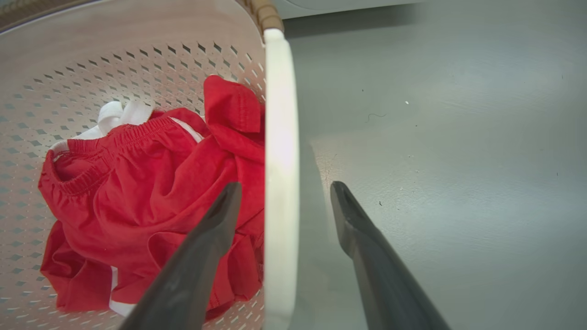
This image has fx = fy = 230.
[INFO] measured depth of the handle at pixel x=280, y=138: 7 cm.
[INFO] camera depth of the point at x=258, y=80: 16 cm.
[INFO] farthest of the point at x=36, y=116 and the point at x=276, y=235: The point at x=36, y=116.
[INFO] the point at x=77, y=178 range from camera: 20 cm.
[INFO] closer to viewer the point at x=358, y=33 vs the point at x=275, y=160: The point at x=275, y=160.
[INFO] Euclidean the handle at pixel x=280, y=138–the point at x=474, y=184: 21 cm.
